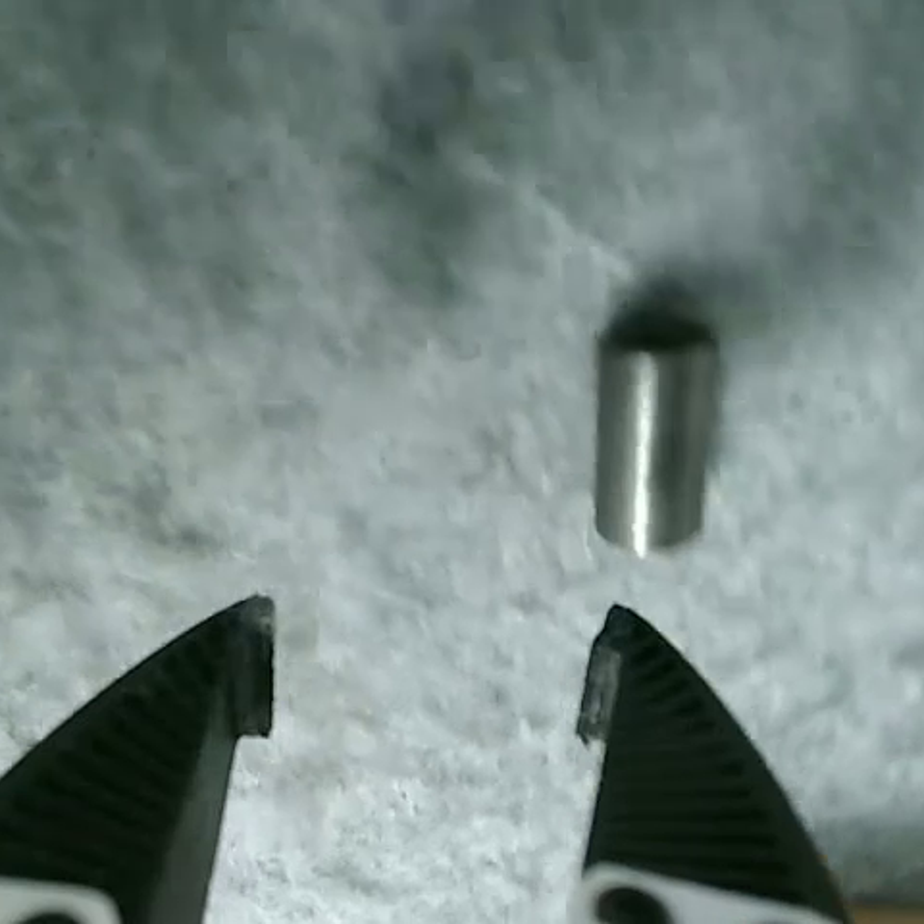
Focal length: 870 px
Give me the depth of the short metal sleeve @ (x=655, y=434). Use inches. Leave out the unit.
5.3
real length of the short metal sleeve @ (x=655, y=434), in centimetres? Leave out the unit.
3.8
